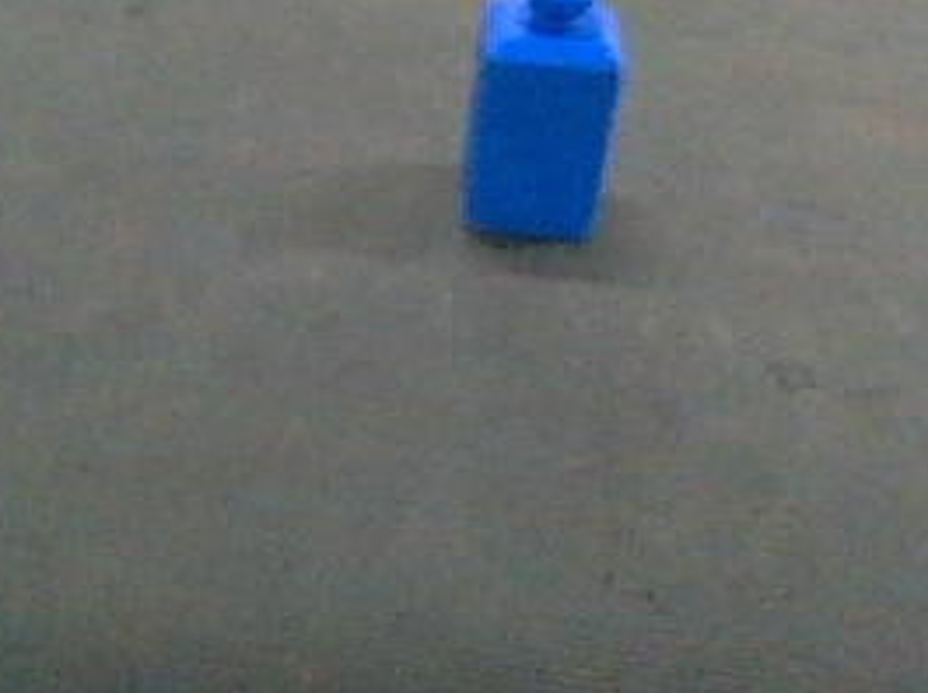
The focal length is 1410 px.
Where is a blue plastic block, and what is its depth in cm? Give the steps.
Location: (555, 61)
Endpoints: (473, 93), (615, 113)
Size in the image = sqrt((615 - 473)**2 + (113 - 93)**2) = 143 px
Physical size ~ 4.8 cm
Depth = focal length * physical size / size in the image = 1410 * 4.8 / 143 = 47.3 cm
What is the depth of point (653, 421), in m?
0.42
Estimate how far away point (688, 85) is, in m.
0.61
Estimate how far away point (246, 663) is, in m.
0.35
